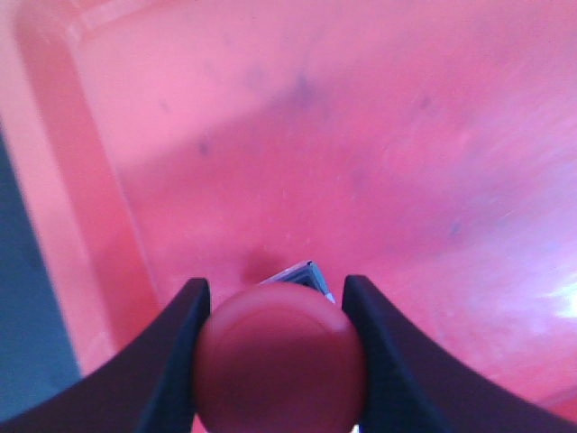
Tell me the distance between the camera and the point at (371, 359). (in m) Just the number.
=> 0.079
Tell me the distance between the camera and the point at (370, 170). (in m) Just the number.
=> 0.190
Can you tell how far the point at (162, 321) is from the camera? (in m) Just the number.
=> 0.093
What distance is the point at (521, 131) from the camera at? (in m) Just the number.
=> 0.189
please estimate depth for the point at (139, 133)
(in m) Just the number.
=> 0.196
